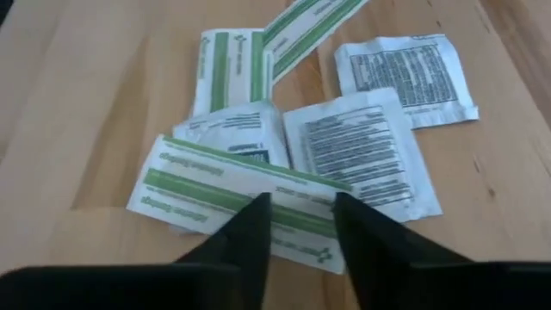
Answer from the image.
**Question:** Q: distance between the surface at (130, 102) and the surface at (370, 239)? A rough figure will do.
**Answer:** Roughly 14 cm

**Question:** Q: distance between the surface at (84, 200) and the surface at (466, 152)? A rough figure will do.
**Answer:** Roughly 17 cm

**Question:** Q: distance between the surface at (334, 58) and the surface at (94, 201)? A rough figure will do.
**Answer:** Roughly 13 cm

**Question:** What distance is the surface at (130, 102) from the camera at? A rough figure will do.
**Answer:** Roughly 15 cm

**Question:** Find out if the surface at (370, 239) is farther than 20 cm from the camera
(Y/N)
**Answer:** N

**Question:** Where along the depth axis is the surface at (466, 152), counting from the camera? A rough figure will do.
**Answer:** Roughly 11 cm

